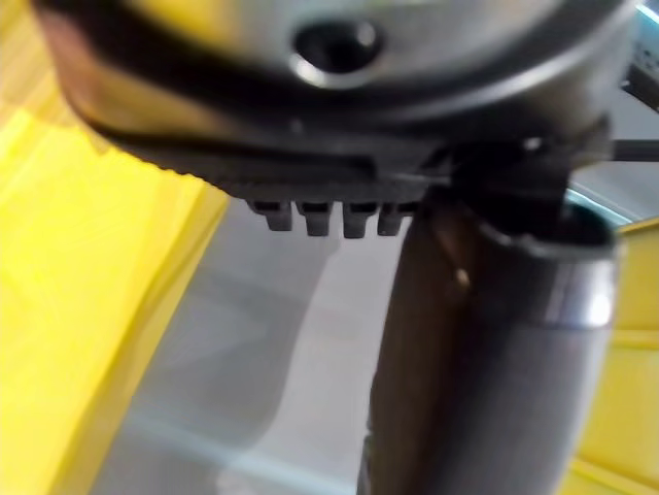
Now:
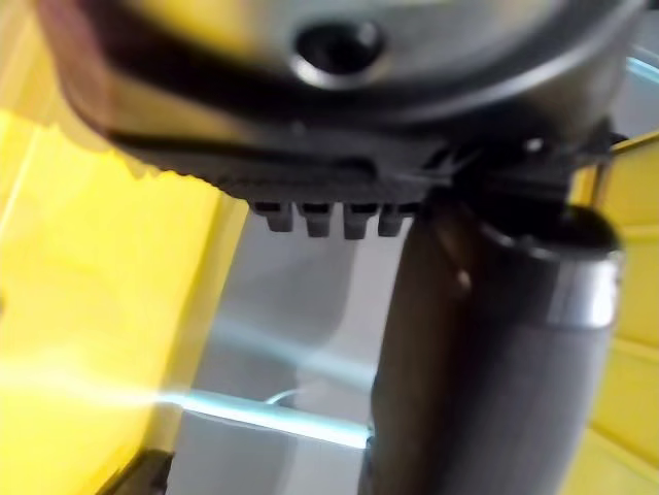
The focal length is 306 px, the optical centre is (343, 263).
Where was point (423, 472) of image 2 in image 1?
on the gripper
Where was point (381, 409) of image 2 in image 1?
on the gripper
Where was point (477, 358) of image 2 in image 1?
on the gripper
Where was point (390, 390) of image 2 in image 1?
on the gripper
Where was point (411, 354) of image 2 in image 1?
on the gripper
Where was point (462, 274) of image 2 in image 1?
on the gripper
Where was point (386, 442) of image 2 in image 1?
on the gripper
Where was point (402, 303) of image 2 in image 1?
on the gripper
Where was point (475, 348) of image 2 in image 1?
on the gripper
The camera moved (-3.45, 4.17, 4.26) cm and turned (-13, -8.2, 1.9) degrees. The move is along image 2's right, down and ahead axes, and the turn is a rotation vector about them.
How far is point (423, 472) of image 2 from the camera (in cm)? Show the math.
Match in image 1: it moves with the camera, so can't triangulate
Depth ≈ 5.7 cm
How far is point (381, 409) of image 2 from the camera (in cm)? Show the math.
Match in image 1: it moves with the camera, so can't triangulate
Depth ≈ 7.6 cm
